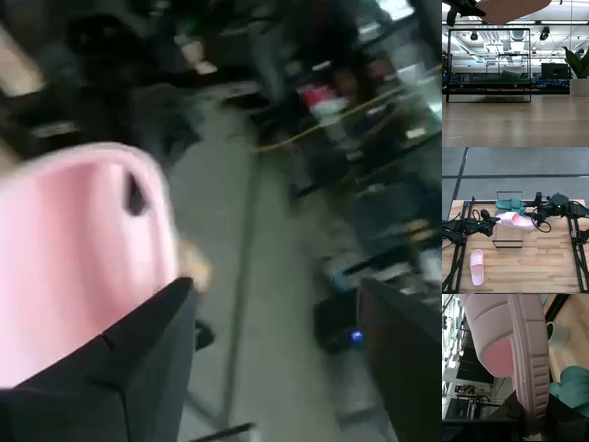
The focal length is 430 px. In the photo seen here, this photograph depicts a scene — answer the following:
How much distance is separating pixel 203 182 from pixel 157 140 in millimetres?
2885

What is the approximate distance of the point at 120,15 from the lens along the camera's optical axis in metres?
0.247

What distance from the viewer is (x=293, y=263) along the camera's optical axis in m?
3.908

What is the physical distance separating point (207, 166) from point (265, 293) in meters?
1.065

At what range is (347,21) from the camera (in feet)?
13.691

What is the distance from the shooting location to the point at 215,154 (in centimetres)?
356.6

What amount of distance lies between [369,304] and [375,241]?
4.758 metres

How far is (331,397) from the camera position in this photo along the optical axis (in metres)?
3.252

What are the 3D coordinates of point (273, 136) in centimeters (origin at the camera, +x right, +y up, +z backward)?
(55.3, 89.9, -455.6)

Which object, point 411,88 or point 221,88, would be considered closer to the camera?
point 221,88

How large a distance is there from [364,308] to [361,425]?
375.9 centimetres

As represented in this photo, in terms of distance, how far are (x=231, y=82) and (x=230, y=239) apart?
2.842m

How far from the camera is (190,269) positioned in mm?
827

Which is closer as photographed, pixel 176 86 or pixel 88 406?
pixel 88 406

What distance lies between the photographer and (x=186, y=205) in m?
2.817

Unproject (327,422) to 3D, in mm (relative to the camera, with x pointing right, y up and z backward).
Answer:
(759, -1438, -3018)

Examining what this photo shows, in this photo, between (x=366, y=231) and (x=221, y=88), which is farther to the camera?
(x=366, y=231)

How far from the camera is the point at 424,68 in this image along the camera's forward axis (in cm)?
415.7

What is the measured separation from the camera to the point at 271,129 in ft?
14.906

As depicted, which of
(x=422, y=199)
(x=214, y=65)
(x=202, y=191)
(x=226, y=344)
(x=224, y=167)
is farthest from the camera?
(x=422, y=199)

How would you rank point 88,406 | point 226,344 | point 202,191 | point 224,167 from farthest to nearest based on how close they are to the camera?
point 224,167 → point 202,191 → point 226,344 → point 88,406

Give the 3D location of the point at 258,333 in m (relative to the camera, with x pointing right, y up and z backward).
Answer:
(0.246, -0.737, -2.810)

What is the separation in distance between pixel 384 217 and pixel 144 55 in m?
4.659
